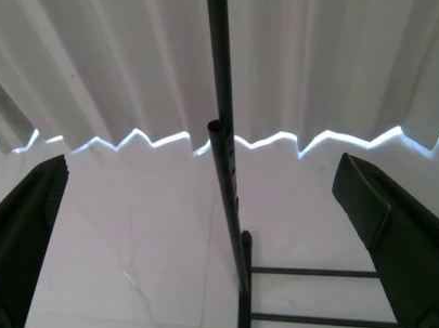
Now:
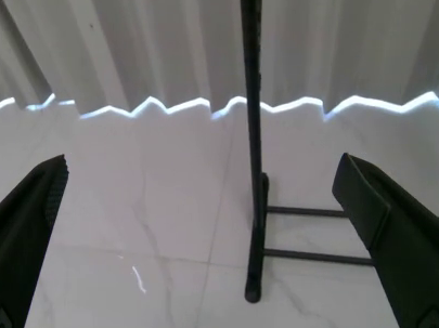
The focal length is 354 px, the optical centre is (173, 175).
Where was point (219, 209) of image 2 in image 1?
[207, 265]
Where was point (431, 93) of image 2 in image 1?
[398, 128]
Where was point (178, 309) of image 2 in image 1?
out of view
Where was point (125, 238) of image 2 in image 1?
[120, 300]
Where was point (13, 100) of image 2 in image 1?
out of view
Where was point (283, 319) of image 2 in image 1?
out of view
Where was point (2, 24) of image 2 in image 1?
out of view
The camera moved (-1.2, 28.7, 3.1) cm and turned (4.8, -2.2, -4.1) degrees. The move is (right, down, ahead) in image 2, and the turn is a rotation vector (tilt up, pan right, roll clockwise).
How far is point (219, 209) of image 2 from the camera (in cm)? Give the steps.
Same point in image 1: (207, 265)
Lens distortion: small
With the camera's turn undone = (207, 265) rotated by (-4.8, 2.2, 4.1) degrees = (214, 301)
Parallax in y = 301 − 209 = 92 px
Pixels from centre = 301 − 175 = 126 px
Depth = (focal length × move down − pixels from centre × move ahead) ÷ parallax = (354 × 28.7 − 126 × 3.1) ÷ 92 = (10159.8 − 390.6) ÷ 92 = 9769.2 ÷ 92 = 106.2 cm
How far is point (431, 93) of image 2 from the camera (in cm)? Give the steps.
Same point in image 1: (398, 128)
Lens distortion: too large to triangulate
Depth by eye ≈ 118.2 cm
